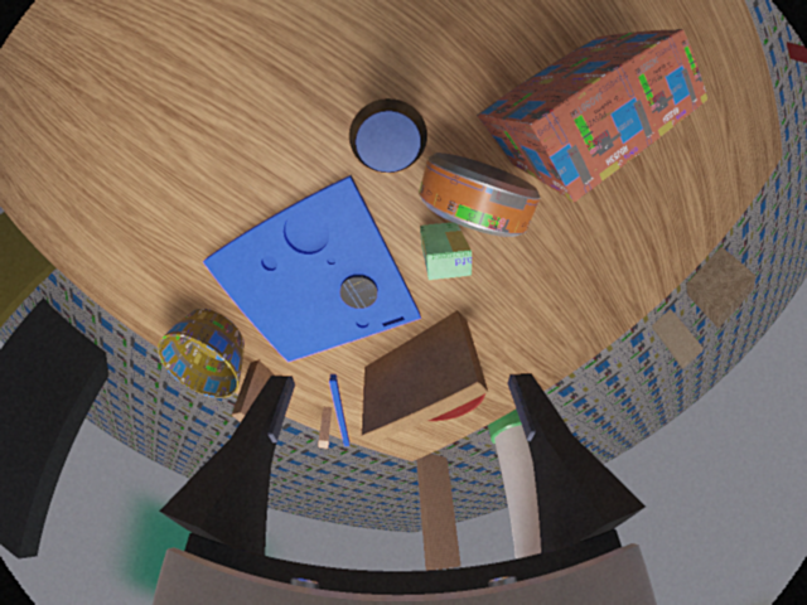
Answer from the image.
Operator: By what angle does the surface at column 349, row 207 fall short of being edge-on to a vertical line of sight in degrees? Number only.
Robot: 90
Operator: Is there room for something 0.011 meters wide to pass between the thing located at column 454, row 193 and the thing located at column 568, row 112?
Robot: No
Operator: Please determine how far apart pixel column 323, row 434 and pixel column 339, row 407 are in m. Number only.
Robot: 0.047
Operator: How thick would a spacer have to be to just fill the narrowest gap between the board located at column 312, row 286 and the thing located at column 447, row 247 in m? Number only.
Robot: 0.029
